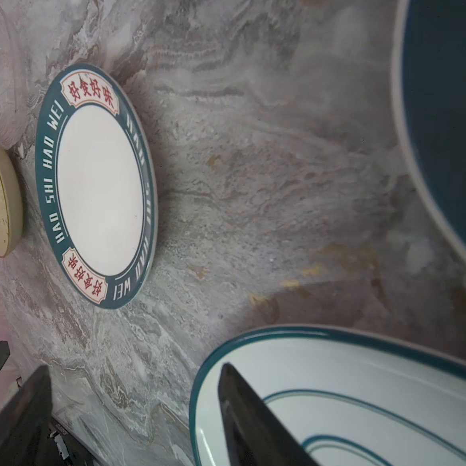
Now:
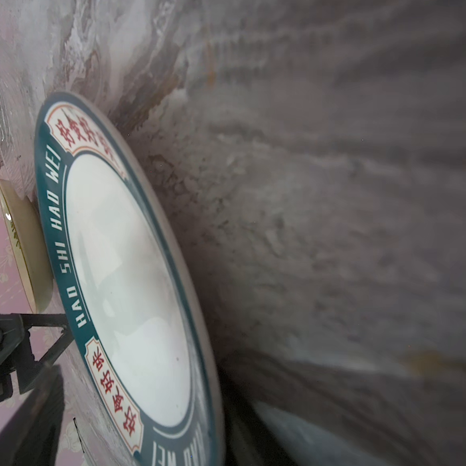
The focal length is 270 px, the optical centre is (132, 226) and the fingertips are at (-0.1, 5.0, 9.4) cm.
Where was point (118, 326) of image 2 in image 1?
[92, 222]
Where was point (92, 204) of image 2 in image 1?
[82, 142]
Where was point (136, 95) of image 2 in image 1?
[120, 71]
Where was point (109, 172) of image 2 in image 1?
[104, 115]
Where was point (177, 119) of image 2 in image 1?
[140, 84]
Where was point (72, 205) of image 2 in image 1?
[63, 147]
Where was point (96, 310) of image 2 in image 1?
[73, 225]
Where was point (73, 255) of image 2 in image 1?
[58, 187]
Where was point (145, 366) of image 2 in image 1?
[109, 242]
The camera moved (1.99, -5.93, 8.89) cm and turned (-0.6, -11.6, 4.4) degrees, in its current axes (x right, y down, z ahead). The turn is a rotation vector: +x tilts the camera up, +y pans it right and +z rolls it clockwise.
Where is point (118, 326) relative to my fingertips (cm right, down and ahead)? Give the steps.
Same point in image 1: (92, 222)
Lens distortion: small
With the camera's turn undone = (92, 222) rotated by (0.6, 11.6, -4.4) degrees = (147, 220)
Shift in y = 220 - 326 = -106 px
Pixels from centre = 220 - 226 = -6 px
Depth = (focal length * move down - pixels from centre * move ahead) / shift = (270 * (-5.93) - (-6) * 8.89) / (-106) = (-1601.1 - (-53.34)) / (-106) = -1547.76 / (-106) = 14.6 cm
Right of the camera ~ -0.8 cm
Down from the camera ~ 5.1 cm
Offset = (right, down, depth) - fingertips = (-0.8, 5.1, 14.6) - (-0.1, 5.0, 9.4) = (-0.7, 0.1, 5.2) cm
Would the fingertips close on that exact spot? no
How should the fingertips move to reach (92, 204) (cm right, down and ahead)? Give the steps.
Same point in image 1: (82, 142)
Lens distortion: small, but non-square pixels can throw off triangulation
Depth ~ 13.6 cm
Right of the camera = (x - centre x) * depth / focal length = (92 - 132) * 13.6 / 270 = -2.0 cm
Down from the camera = (y - centre y) * depth / focal length = (204 - 226) * 13.6 / 270 = -1.1 cm
Offset = (right, down, depth) - fingertips = (-2.0, -1.1, 13.6) - (-0.1, 5.0, 9.4) = (-1.9, -6.1, 4.2) cm
Would the fingertips close on that exact spot? no
